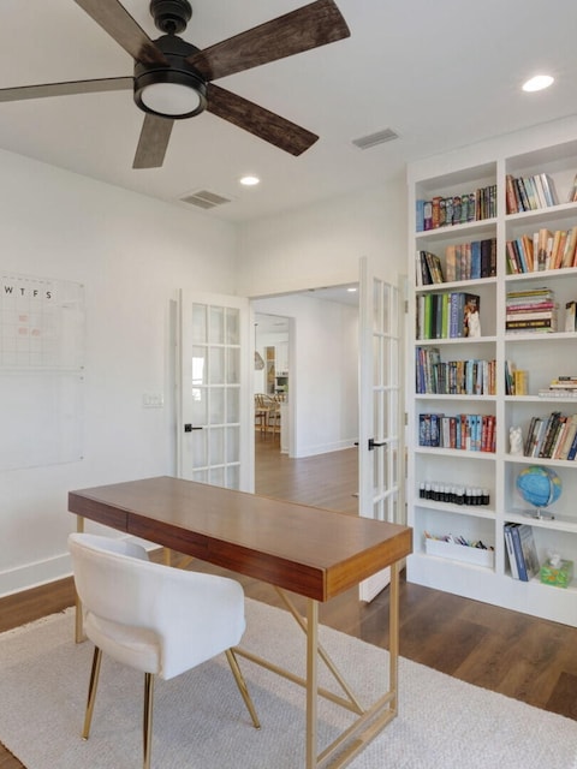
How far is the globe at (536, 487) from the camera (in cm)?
291.2
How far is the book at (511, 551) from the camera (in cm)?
297.9
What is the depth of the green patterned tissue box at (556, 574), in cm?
287.9
